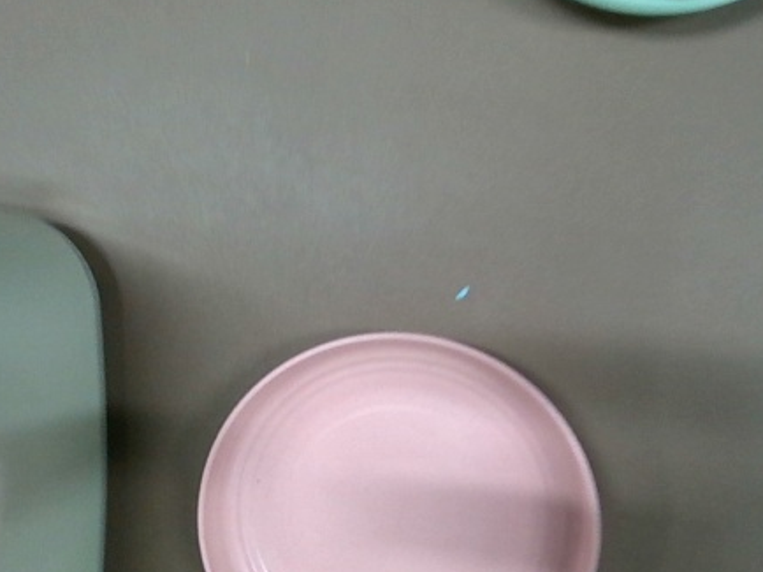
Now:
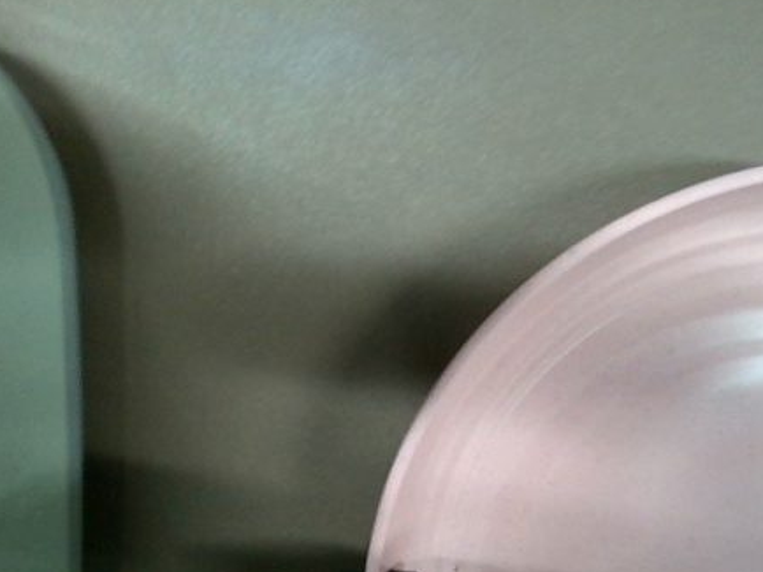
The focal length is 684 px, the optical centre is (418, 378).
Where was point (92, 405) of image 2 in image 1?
[111, 386]
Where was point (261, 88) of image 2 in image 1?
[182, 234]
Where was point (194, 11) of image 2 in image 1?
[150, 202]
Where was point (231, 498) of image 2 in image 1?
[180, 428]
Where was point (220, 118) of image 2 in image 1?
[165, 248]
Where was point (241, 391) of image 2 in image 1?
[182, 374]
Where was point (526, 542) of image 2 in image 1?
[323, 439]
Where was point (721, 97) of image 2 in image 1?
[385, 225]
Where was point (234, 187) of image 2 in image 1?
[173, 278]
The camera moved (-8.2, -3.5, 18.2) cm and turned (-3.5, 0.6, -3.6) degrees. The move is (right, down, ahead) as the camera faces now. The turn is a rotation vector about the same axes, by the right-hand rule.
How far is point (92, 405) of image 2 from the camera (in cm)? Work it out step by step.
Same point in image 1: (111, 386)
Lens distortion: small
With the camera's turn undone = (111, 386) rotated by (3.5, -0.6, 3.6) degrees = (103, 324)
Disparity in y = 324 − 405 = -81 px
Pixels from centre = 324 − 378 = -54 px
Depth = (focal length × move down − pixels from centre × move ahead) ÷ disparity = (684 × (-3.5) − (-54) × 18.2) ÷ (-81) = (-2394 − (-982.8)) ÷ (-81) = -1411.2 ÷ (-81) = 17.4 cm
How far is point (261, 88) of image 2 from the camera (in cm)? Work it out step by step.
Same point in image 1: (182, 234)
Lens distortion: small
With the camera's turn undone = (182, 234) rotated by (3.5, -0.6, 3.6) degrees = (181, 174)
Disparity in y = 174 − 88 = 86 px
Pixels from centre = 174 − 378 = -204 px
Depth = (focal length × move down − pixels from centre × move ahead) ÷ disparity = (684 × (-3.5) − (-204) × 18.2) ÷ 86 = (-2394 − (-3712.8)) ÷ 86 = 1318.8 ÷ 86 = 15.3 cm
